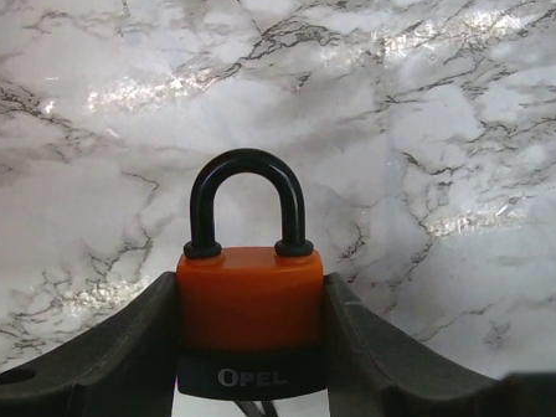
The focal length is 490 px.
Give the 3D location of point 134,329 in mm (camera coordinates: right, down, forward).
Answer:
(-29, 25, 98)

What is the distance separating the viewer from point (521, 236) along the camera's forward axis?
0.247 metres

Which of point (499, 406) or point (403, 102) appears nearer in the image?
point (499, 406)

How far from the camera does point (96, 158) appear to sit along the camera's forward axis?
0.223m

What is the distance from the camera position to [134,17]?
212 mm

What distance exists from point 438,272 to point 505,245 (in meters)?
0.037

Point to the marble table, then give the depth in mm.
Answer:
(469, 104), 231 mm

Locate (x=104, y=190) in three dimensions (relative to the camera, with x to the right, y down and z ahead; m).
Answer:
(-0.081, -0.008, 0.226)

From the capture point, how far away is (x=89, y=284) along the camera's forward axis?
9.23 inches

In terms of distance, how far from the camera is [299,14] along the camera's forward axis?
21.7 centimetres

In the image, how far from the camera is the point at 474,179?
0.784ft

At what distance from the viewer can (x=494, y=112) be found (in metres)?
0.233

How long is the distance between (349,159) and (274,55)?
0.059 metres

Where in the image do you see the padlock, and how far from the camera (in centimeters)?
(250, 313), 13.2 centimeters

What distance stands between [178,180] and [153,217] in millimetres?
22

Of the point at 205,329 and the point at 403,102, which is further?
the point at 403,102

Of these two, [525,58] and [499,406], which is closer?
[499,406]

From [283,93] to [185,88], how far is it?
4.4 centimetres

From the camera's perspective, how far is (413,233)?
0.242 metres
